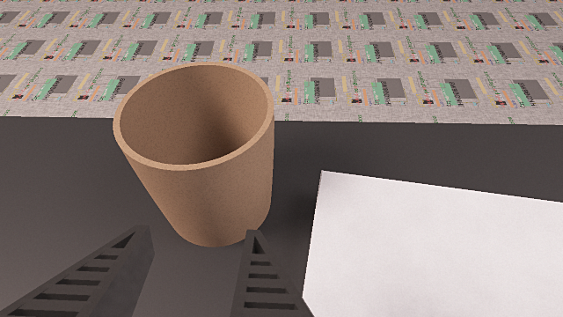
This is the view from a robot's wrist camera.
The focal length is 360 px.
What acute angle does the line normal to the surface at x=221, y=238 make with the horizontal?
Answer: 5°
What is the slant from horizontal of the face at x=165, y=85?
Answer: 88°
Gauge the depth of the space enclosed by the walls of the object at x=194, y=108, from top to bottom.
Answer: 8.0cm
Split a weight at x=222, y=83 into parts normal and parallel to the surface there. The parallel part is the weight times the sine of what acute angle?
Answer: 88°
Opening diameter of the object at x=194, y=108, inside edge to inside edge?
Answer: 7.4cm
